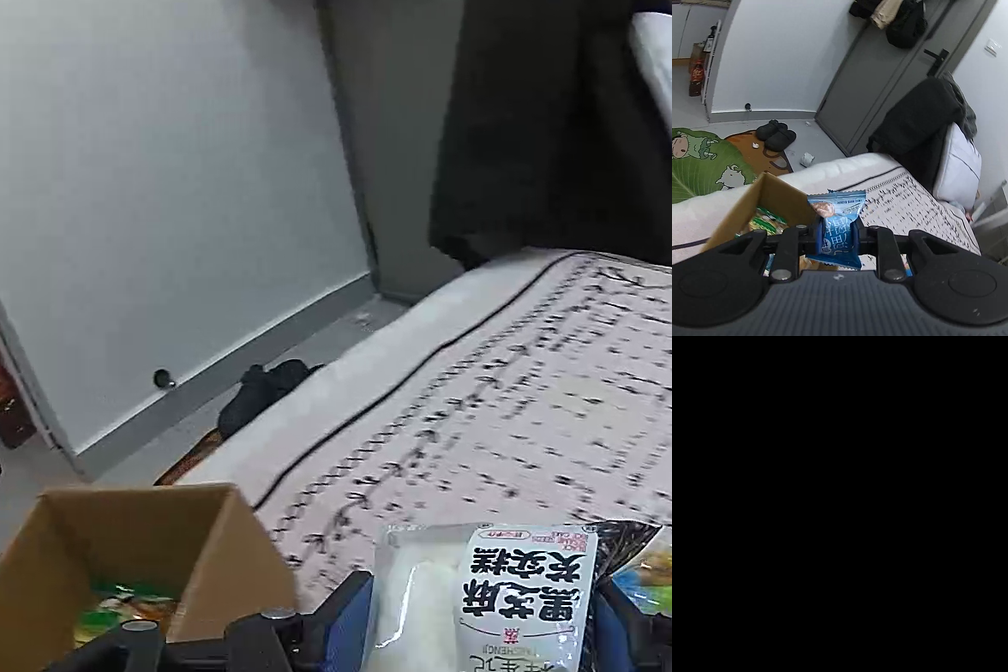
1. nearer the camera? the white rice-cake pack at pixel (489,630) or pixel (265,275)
The white rice-cake pack at pixel (489,630).
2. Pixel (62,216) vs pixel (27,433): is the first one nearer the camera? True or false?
True.
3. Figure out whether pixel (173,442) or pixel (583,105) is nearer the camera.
Pixel (583,105).
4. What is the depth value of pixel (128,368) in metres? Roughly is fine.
1.4 m.
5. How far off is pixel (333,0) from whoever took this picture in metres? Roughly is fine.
1.4 m.
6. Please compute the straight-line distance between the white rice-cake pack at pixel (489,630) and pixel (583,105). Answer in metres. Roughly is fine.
0.5 m.
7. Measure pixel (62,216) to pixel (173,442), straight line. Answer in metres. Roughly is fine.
0.5 m.
